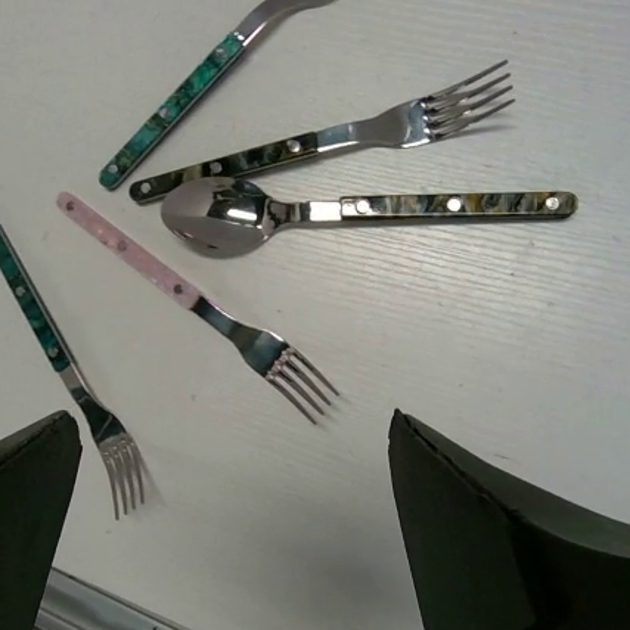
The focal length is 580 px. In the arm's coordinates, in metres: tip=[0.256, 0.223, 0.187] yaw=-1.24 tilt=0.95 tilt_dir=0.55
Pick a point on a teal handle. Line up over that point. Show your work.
Teal handle: pixel (229, 50)
Going straight down, the gripper lands at: (340, 403)
Gap right in the picture ≈ -0.060 m
Gap up in the picture ≈ 0.198 m
Picture right, in the arm's axes = (cos(yaw), sin(yaw)) = (cos(-1.24), sin(-1.24)) = (0.325, -0.946)
Picture up, in the arm's axes = (-sin(yaw), cos(yaw)) = (0.946, 0.325)
Move = gap right × picture right + gap up × picture up = -0.060 × (0.325, -0.946) + 0.198 × (0.946, 0.325) = (0.168, 0.121) m
New position = tip + move = (0.256, 0.223) + (0.168, 0.121) = (0.424, 0.344) m
Distance to move = √(0.168² + 0.121²) = 0.207 m
Already lined up (within 0.02 m)? 0.207 ≥ 0.02, so no
